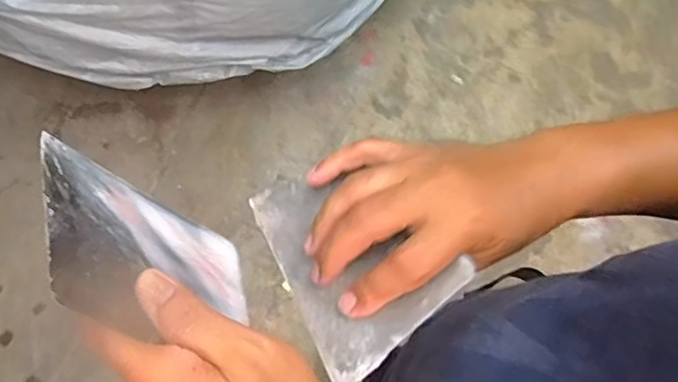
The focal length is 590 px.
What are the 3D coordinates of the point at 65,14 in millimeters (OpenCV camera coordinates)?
(-538, -345, 1077)

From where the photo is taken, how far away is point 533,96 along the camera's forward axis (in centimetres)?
169.3

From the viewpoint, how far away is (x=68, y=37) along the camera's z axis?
1.131m

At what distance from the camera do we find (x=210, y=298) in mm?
316

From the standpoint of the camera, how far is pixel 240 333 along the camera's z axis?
0.871 feet

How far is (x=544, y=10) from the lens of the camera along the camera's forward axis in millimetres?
1766

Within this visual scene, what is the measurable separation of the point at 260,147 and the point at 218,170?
0.129m

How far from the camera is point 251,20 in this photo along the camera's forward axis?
1.132 metres

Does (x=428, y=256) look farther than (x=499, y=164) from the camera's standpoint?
No

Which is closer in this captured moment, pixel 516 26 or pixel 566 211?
pixel 566 211

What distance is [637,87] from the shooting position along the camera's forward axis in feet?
5.709

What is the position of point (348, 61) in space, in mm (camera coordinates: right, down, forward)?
(23, -364, 1647)

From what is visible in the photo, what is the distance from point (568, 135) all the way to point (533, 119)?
1337 millimetres

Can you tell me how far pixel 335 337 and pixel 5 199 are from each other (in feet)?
4.718

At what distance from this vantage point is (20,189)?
149.7cm

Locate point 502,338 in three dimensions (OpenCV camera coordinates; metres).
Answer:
(0.099, 0.090, 0.398)

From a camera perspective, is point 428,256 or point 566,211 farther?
point 566,211

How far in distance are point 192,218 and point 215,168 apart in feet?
0.474

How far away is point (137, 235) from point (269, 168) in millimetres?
1291

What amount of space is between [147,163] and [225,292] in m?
1.285

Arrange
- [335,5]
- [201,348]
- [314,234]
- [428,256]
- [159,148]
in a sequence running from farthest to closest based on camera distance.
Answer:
[159,148] → [335,5] → [314,234] → [428,256] → [201,348]

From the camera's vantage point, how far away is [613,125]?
41.5 centimetres

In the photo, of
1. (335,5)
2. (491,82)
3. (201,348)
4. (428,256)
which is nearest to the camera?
(201,348)
